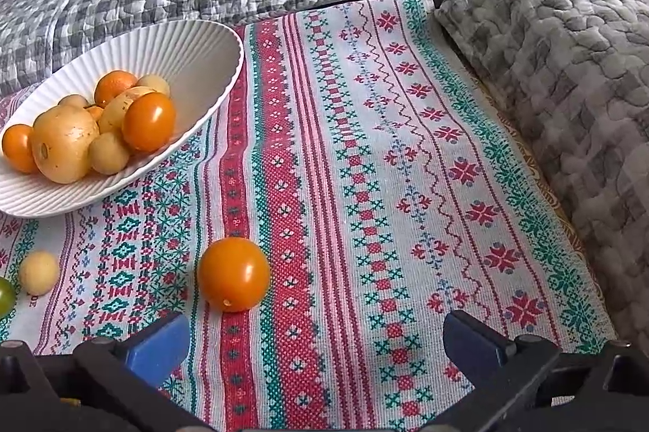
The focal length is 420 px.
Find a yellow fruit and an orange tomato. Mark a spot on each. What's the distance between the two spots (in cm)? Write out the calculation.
Yellow fruit: pixel (38, 274), depth ≈ 19.9 cm
Orange tomato: pixel (234, 269), depth ≈ 17.4 cm
Difference in the image plane ≈ 12.5 cm
Depth difference = 19.9 - 17.4 = 2.5 cm
Total distance = √(difference in the image plane² + depth difference²) = √(12.5² + 2.5²) = 12.7 cm
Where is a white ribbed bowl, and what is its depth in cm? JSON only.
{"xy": [196, 54], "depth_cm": 29.2}
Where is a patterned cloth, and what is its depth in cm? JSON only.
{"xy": [354, 150], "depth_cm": 22.7}
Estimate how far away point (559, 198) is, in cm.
20.8
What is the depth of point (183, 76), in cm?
29.0
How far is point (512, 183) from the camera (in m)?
0.203
